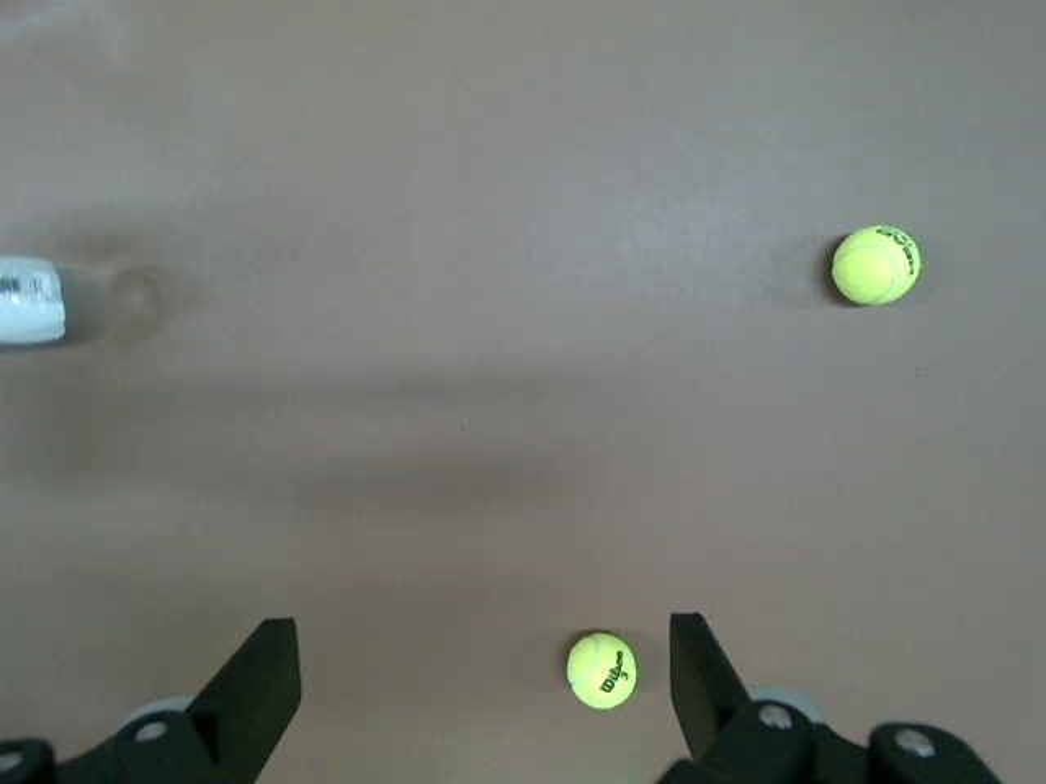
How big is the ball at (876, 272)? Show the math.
Actual size: about 6.5 cm
Endpoints: (876, 226), (876, 304)
Apparent size = 304 - 226 = 78 px
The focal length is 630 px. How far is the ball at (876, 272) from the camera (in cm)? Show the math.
Distance = focal length * actual size / apparent size = 630 * 6.5 / 78 = 52.5 cm
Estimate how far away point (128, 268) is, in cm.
62.2
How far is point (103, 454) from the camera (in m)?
0.659
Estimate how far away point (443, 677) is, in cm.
67.5
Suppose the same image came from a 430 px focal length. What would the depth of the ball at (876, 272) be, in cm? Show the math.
Distance = focal length * actual size / apparent size = 430 * 6.5 / 78 = 35.8 cm
